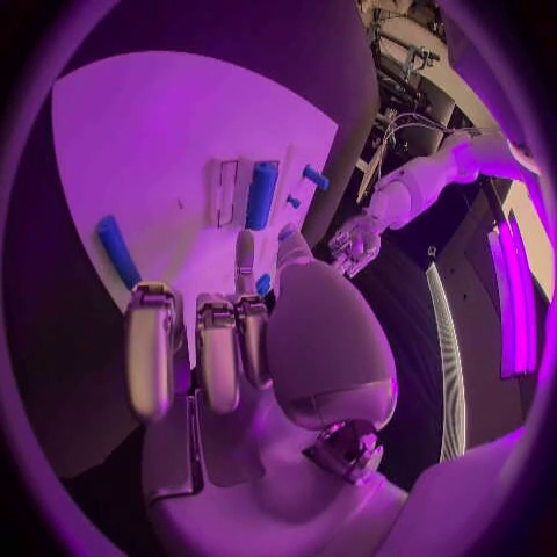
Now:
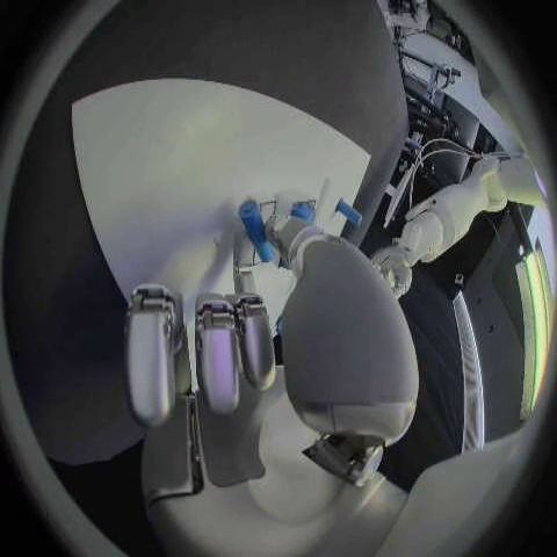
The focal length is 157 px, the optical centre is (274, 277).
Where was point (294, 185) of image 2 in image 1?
[258, 147]
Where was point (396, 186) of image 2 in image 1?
[368, 162]
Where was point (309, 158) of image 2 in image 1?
[273, 121]
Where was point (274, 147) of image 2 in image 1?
[237, 109]
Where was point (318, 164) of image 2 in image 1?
[283, 128]
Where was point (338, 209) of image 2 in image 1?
[305, 174]
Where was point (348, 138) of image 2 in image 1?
[314, 105]
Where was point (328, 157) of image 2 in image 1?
[294, 122]
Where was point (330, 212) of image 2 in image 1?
[297, 177]
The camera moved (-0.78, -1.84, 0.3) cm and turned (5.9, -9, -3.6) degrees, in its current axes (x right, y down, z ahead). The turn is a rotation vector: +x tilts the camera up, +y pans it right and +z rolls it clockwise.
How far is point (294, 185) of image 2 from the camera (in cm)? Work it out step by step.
Match in image 1: (258, 147)
Lens distortion: too large to triangulate
Depth ≈ 15.7 cm
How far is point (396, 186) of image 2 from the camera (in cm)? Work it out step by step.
Match in image 1: (368, 162)
Lens distortion: too large to triangulate
Depth ≈ 113.7 cm
